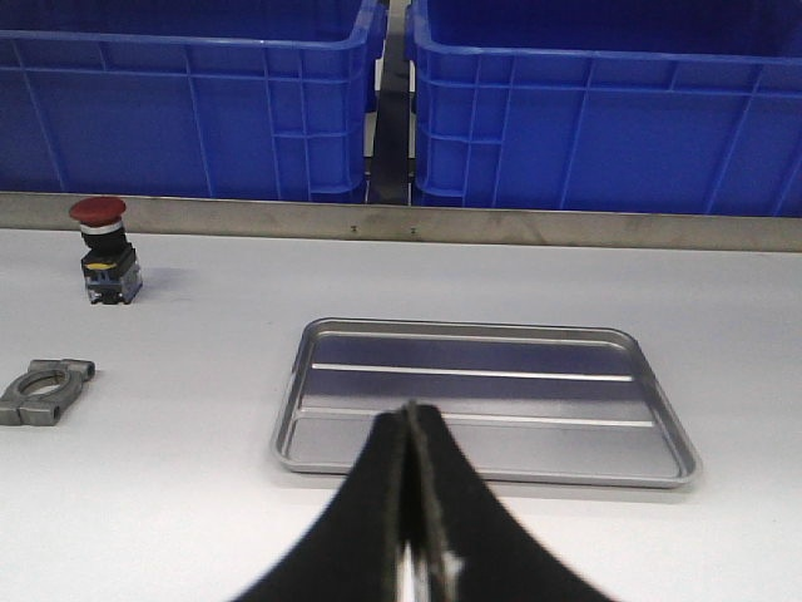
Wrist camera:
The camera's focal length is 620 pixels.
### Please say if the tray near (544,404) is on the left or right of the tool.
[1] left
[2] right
2

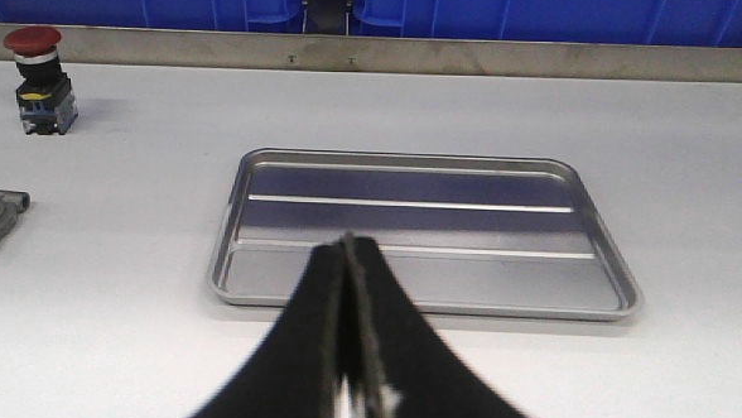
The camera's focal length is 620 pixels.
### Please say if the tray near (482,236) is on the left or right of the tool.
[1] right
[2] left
1

